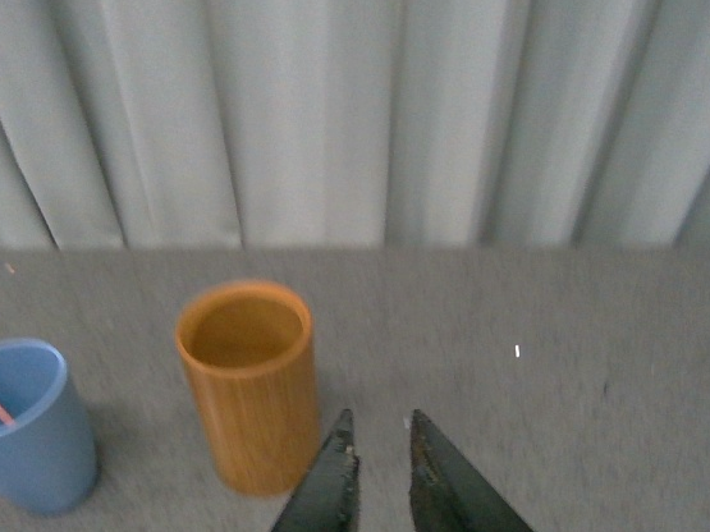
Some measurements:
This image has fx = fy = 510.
**Question:** For alignment with the blue cup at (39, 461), would you move the gripper left or right?
**Answer:** left

**Question:** How far forward, along the gripper's axis, is the blue cup from the tips of the jaws, in mm? Just the number.
**Answer:** 140

**Question:** In this camera frame, is the blue cup above or below where the gripper is pointing, i.e. should it move up or down?
**Answer:** down

